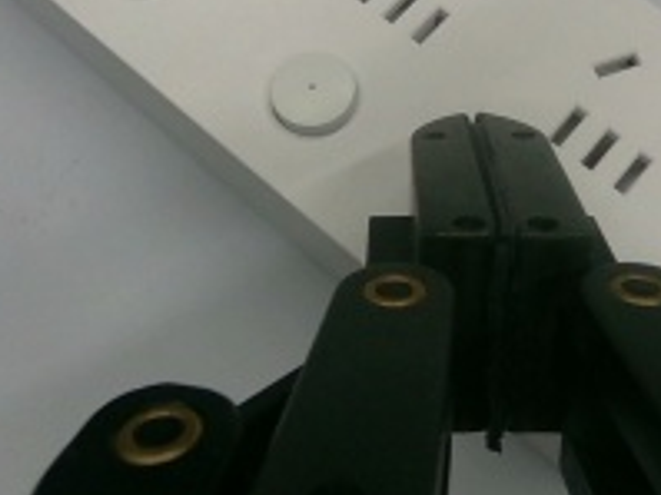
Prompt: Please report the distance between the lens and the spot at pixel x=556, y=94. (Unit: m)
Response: 0.118m

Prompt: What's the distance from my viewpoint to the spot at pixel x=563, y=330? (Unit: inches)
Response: 3.2in

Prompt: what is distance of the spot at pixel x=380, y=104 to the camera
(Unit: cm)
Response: 12.3cm

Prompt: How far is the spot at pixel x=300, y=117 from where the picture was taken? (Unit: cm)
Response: 12.2cm

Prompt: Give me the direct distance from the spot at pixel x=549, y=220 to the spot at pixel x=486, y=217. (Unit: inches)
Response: 0.3in

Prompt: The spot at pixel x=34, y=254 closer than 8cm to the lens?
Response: No

